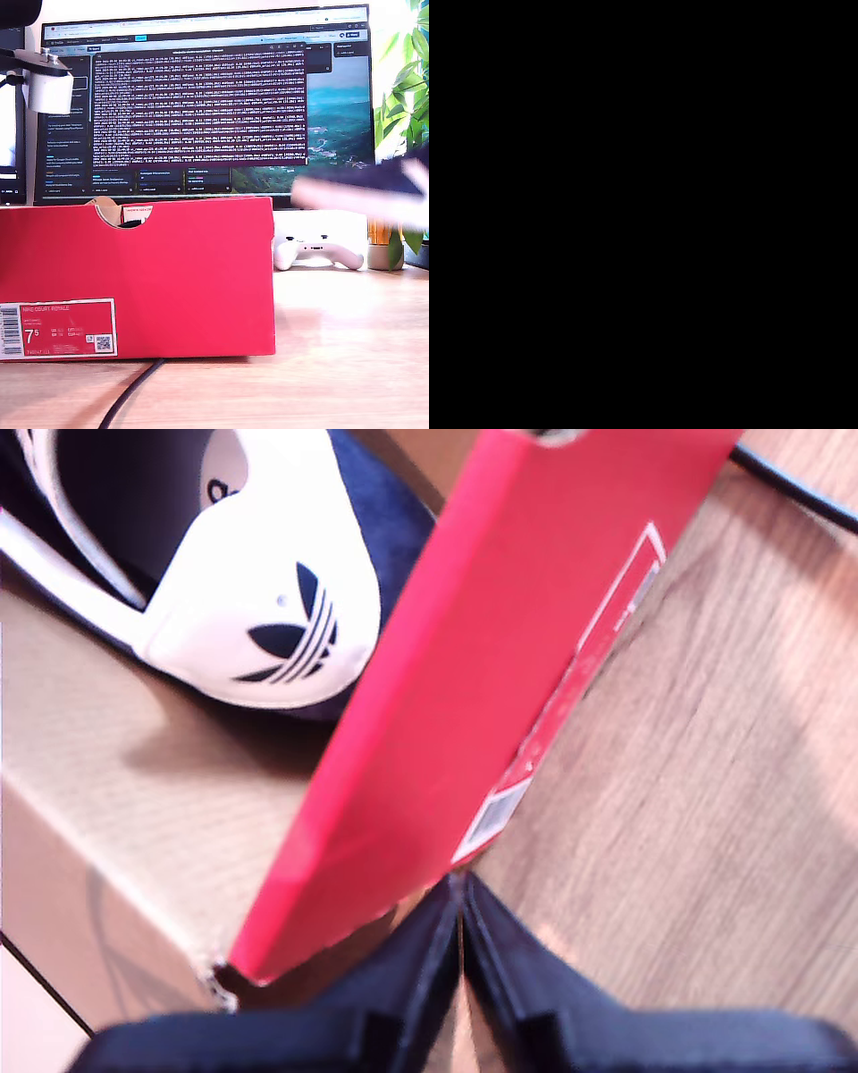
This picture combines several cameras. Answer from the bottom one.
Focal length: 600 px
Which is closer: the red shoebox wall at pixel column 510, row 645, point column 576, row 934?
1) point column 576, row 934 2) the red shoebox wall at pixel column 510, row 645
2) the red shoebox wall at pixel column 510, row 645

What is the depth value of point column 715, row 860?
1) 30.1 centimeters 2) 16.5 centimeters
2) 16.5 centimeters

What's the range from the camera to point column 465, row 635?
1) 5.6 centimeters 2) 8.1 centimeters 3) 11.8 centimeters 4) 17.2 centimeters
2) 8.1 centimeters

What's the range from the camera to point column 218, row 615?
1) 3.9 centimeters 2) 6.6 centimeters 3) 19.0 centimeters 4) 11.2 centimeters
4) 11.2 centimeters

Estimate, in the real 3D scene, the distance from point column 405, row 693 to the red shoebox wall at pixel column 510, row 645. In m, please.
0.028 meters

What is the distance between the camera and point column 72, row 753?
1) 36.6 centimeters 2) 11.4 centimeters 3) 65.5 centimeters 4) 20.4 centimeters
2) 11.4 centimeters

